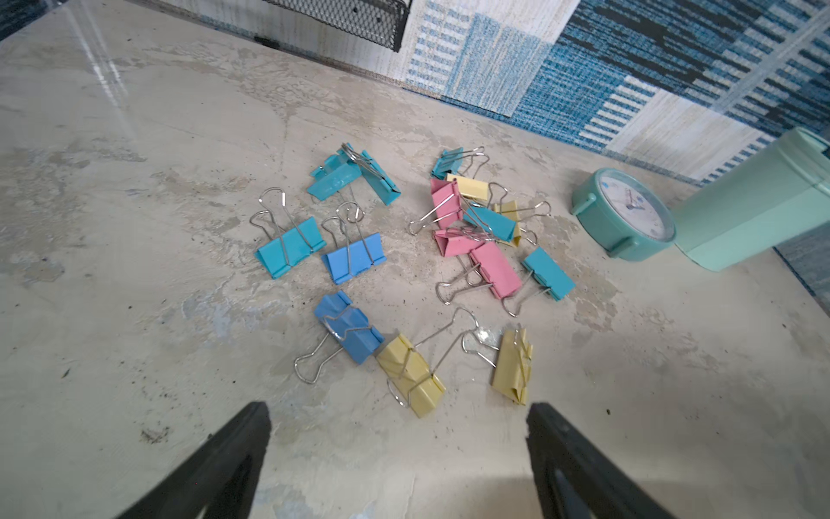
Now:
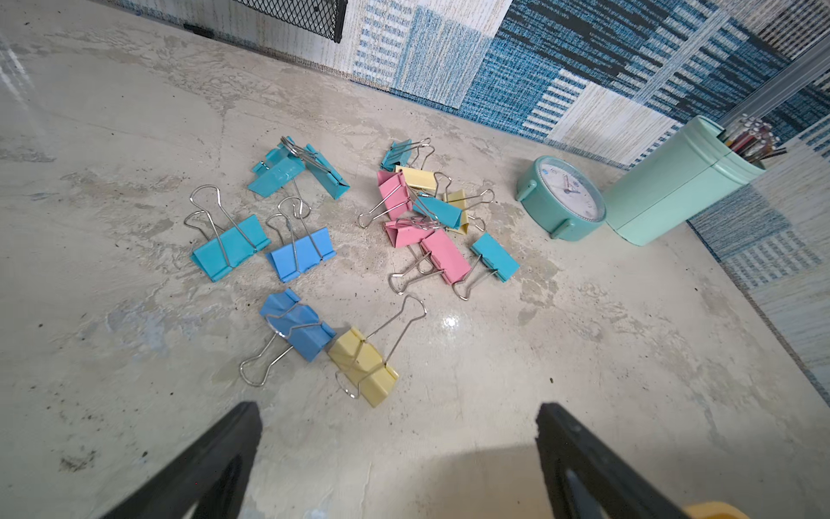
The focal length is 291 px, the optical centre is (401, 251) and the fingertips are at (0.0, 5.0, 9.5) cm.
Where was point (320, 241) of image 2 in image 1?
[372, 246]
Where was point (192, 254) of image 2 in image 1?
[256, 251]
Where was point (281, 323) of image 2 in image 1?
[336, 325]
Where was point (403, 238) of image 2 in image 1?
[452, 248]
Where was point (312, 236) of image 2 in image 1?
[365, 241]
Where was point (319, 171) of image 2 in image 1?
[373, 176]
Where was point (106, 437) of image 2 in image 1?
[179, 415]
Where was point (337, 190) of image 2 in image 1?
[389, 197]
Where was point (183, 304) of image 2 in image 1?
[247, 298]
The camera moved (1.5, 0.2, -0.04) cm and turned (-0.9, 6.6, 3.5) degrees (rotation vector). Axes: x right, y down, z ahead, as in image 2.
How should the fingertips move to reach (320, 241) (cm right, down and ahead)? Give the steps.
Match in image 1: (372, 246)
Lens distortion: small
With the camera's turn undone = (372, 246) rotated by (0.9, -6.6, -3.5) degrees = (337, 244)
Shift in x = 337 - 320 = 17 px
Pixels from centre = 337 - 401 = -64 px
Depth = (focal length × move right - pixels from centre × move ahead) / shift = (291 × 1.5 - (-64) × (-0.04)) / 17 = (436.5 - 2.56) / 17 = 433.94 / 17 = 25.5 cm
Right of the camera = (x - centre x) × depth / focal length = (320 - 401) × 25.5 / 291 = -7.1 cm
Down from the camera = (y - centre y) × depth / focal length = (241 - 251) × 25.5 / 291 = -0.9 cm
Offset = (right, down, depth) - fingertips = (-7.1, -0.9, 25.5) - (0.0, 5.0, 9.5) = (-7.1, -5.9, 16.0) cm
Between the fingers? no
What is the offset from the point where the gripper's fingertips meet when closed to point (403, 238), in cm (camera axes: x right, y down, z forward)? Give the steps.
Match in image 1: (452, 248)
Lens distortion: small
With the camera's turn undone = (452, 248) rotated by (0.9, -6.6, -3.5) degrees = (418, 241)
Shift in x = 418 - 403 = 15 px
Pixels from centre = 418 - 401 = 17 px
Depth = (focal length × move right - pixels from centre × move ahead) / shift = (291 × 1.5 - 17 × (-0.04)) / 15 = (436.5 - (-0.68)) / 15 = 437.18 / 15 = 29.1 cm
Right of the camera = (x - centre x) × depth / focal length = (403 - 401) × 29.1 / 291 = 0.2 cm
Down from the camera = (y - centre y) × depth / focal length = (238 - 251) × 29.1 / 291 = -1.3 cm
Offset = (right, down, depth) - fingertips = (0.2, -1.3, 29.1) - (0.0, 5.0, 9.5) = (0.2, -6.3, 19.6) cm
Between the fingers? no
